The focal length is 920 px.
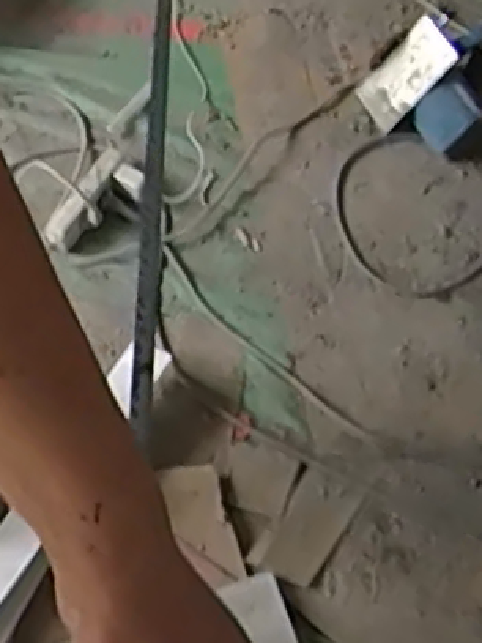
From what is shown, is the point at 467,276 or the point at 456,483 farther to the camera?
the point at 467,276

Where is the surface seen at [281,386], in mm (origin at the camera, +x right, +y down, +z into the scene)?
(55, 88, 1292)

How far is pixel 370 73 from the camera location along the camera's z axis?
1.55 metres

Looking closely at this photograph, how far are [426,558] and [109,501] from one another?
90.3cm

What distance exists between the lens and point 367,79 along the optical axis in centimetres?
154.5

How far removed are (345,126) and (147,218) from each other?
38.9 centimetres

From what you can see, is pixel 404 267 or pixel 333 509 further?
pixel 404 267

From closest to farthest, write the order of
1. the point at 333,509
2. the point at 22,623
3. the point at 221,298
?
the point at 22,623
the point at 333,509
the point at 221,298

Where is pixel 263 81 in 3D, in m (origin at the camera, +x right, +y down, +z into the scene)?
(0.041, -0.421, 1.577)

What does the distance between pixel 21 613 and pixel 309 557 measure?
1.161 ft

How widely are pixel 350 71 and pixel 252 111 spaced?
20.1 cm

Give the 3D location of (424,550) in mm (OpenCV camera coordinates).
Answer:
(226, 280, 1189)

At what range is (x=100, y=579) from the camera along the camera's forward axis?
0.35 m

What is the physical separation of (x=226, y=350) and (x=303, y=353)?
109 millimetres

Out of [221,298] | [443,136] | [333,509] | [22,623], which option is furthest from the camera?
[443,136]

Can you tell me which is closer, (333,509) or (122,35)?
(333,509)

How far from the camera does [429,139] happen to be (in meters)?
1.50

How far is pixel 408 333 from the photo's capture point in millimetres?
1329

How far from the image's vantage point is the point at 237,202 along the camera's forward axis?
4.698ft

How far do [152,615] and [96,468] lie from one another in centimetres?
6.1

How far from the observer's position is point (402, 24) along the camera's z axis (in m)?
1.62

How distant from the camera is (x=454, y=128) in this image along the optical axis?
146.9 cm

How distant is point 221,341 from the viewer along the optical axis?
4.332 feet
